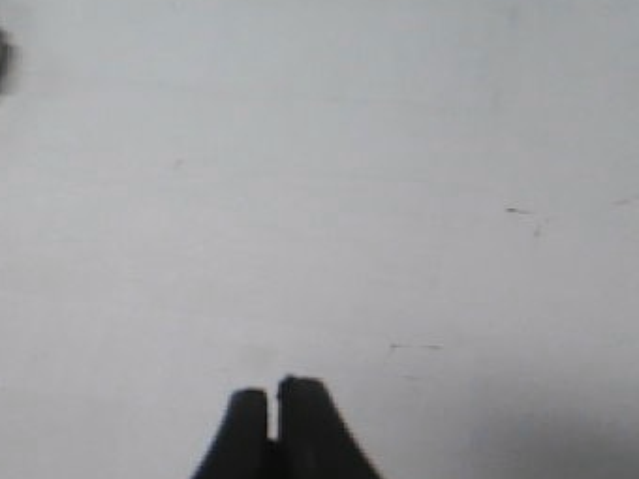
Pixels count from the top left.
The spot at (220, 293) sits 28.9 cm from the camera.
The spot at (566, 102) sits 29.2 cm from the camera.
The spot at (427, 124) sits 29.3 cm from the camera.
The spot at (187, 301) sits 28.9 cm from the camera.
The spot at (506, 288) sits 28.6 cm from the camera.
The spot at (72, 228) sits 29.3 cm from the camera.
